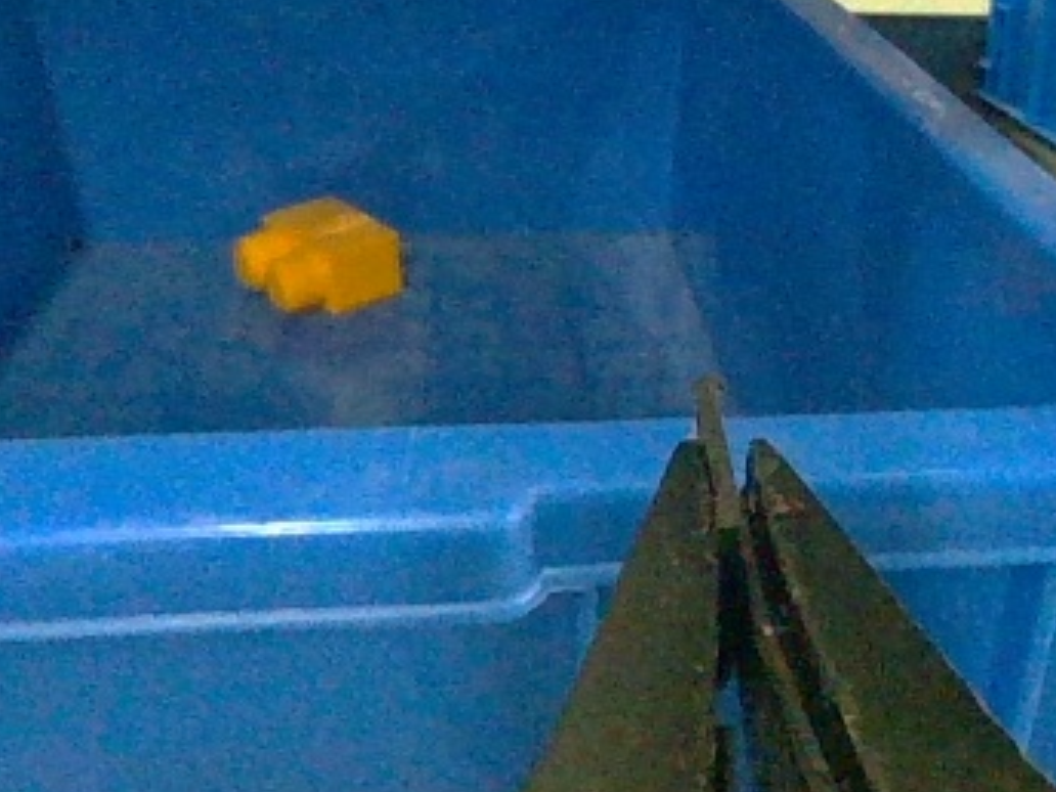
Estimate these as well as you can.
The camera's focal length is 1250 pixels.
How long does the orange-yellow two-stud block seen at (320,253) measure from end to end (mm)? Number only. 78
